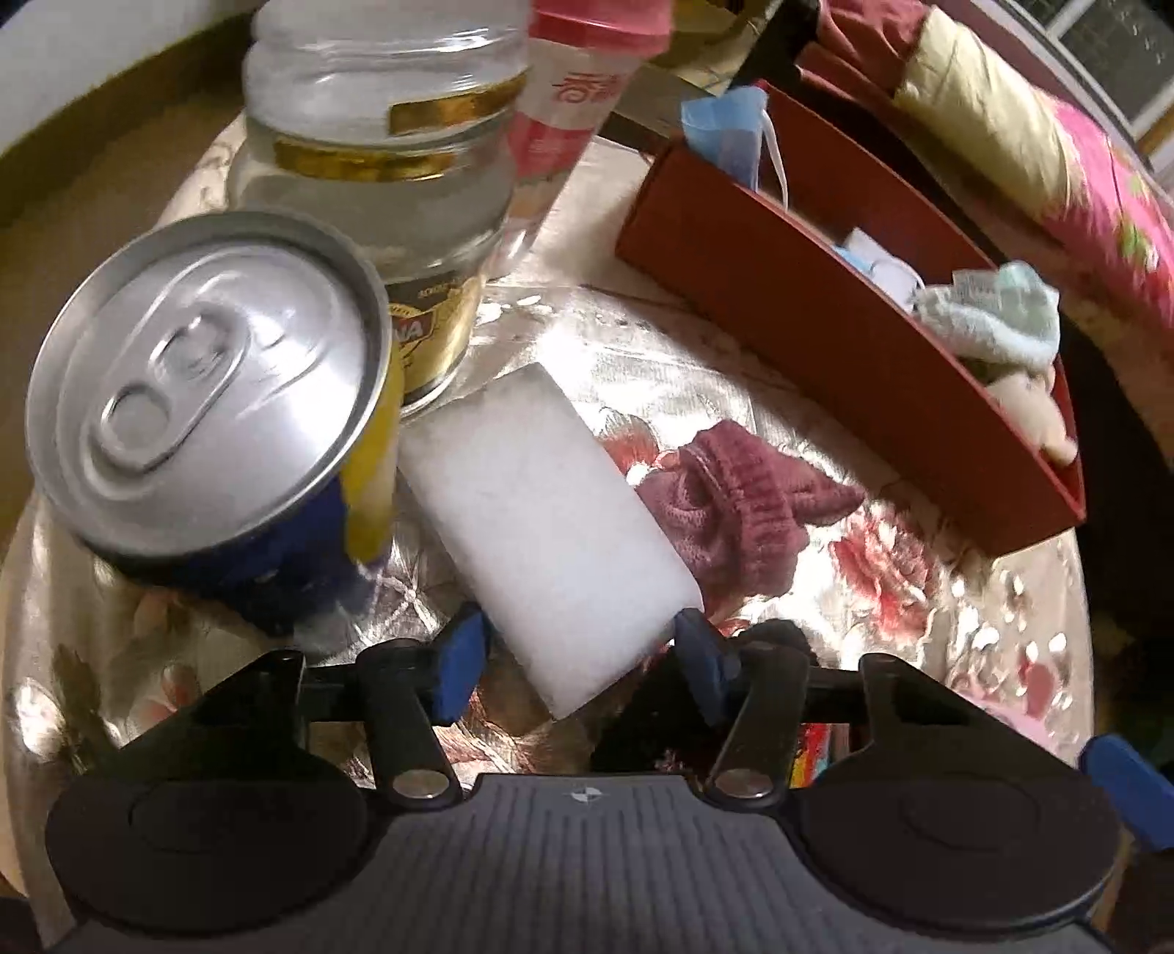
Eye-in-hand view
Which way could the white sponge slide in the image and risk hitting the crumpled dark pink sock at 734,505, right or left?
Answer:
Right
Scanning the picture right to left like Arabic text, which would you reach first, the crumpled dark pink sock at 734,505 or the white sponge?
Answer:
The crumpled dark pink sock
